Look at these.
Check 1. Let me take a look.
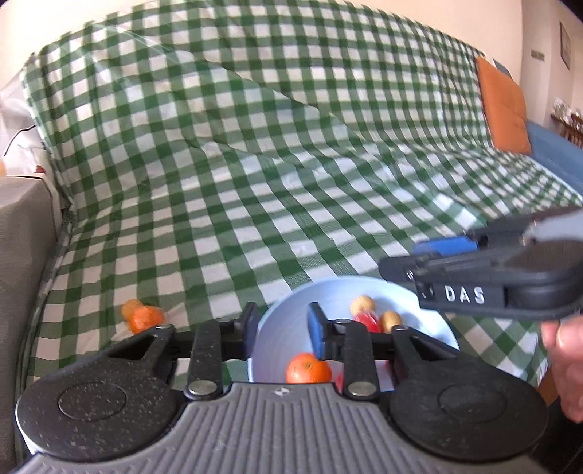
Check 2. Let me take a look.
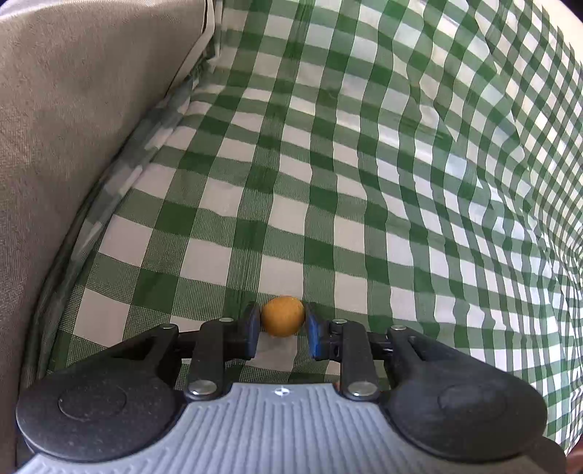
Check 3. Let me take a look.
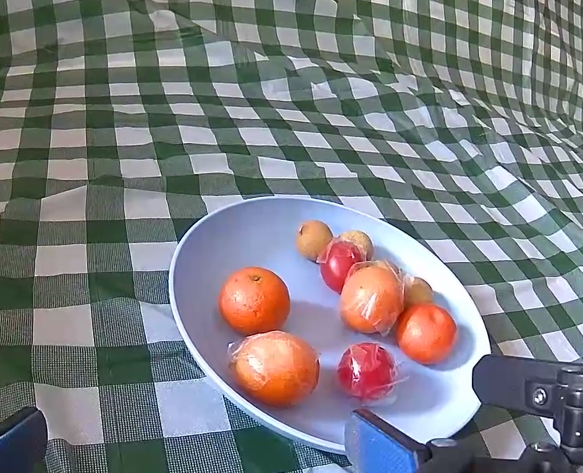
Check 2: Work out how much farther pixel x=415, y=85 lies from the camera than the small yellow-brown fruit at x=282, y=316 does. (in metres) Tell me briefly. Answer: Just about 0.169 m.
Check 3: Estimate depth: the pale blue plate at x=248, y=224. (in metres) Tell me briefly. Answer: Approximately 0.306 m.
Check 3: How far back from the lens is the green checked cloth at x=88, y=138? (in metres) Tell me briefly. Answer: About 0.381 m from the camera.
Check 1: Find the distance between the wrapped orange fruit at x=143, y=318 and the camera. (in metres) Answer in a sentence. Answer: I'd estimate 0.235 m.
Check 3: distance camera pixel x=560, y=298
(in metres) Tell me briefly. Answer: Maybe 0.381 m.
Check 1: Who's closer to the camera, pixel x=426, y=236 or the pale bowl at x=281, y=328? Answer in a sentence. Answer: The pale bowl at x=281, y=328 is nearer.
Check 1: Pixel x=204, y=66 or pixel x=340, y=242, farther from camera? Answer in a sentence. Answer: Pixel x=204, y=66, it's more distant.
